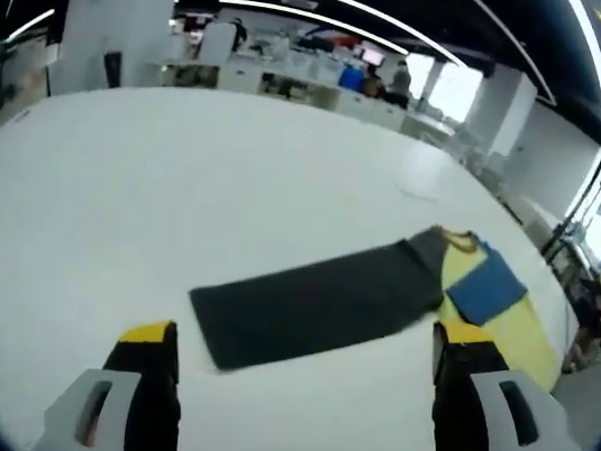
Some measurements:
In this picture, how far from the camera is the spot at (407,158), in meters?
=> 0.764 m, roughly.
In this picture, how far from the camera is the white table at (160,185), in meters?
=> 0.320 m, roughly.
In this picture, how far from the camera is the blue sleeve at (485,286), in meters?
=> 0.338 m, roughly.
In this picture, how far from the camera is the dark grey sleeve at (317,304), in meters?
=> 0.244 m, roughly.
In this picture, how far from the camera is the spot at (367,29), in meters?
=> 5.405 m, roughly.
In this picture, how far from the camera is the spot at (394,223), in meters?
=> 0.410 m, roughly.
